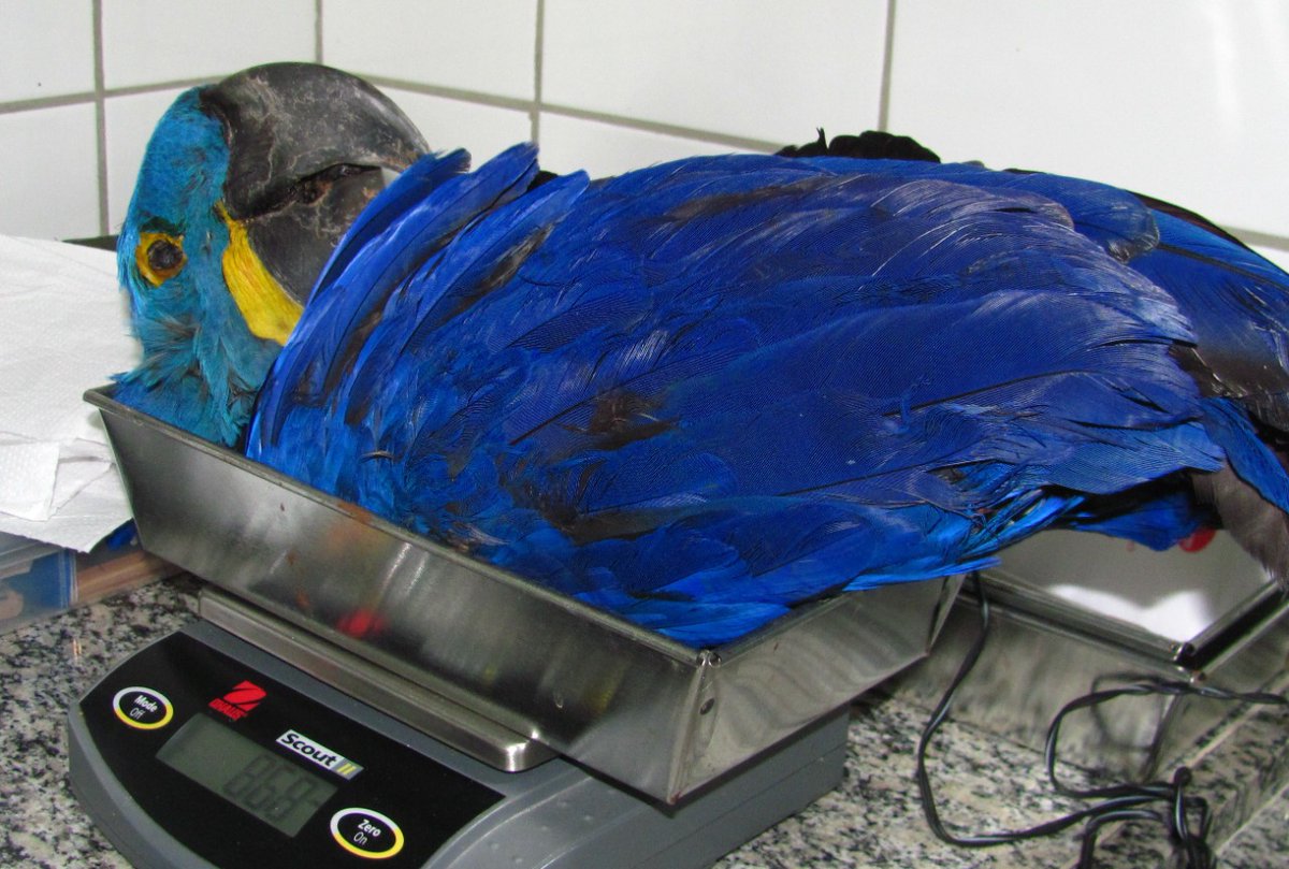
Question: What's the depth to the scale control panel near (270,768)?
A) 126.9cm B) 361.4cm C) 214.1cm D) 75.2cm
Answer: D

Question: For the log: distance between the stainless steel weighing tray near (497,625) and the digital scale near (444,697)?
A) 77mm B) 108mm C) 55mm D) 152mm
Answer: C

